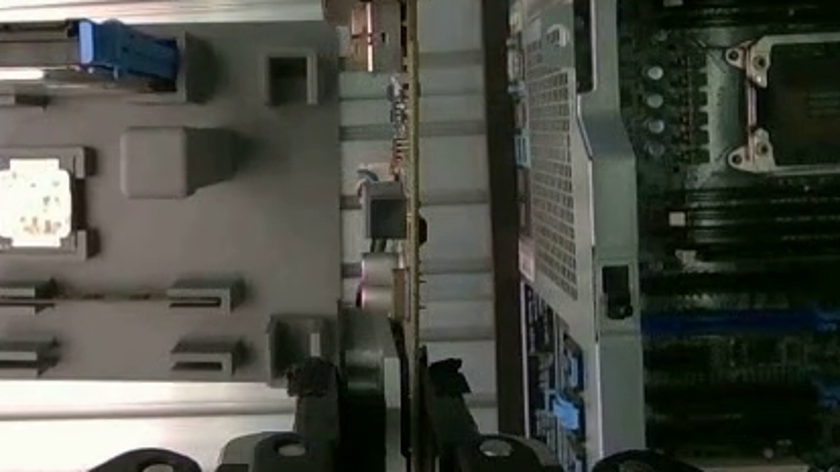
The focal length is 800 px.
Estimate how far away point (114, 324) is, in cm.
46.9
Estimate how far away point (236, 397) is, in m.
0.475
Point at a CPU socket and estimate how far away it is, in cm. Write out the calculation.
Location: (826, 92)
Edge pixels: (815, 35), (821, 171)
Span in pixels = sqrt((821 - 815)^2 + (171 - 35)^2) = 136 px
True span: about 7.4 cm
Distance from the camera = focal length * true span / span in pixels = 800 * 7.4 / 136 = 43.5 cm
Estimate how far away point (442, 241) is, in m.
0.465
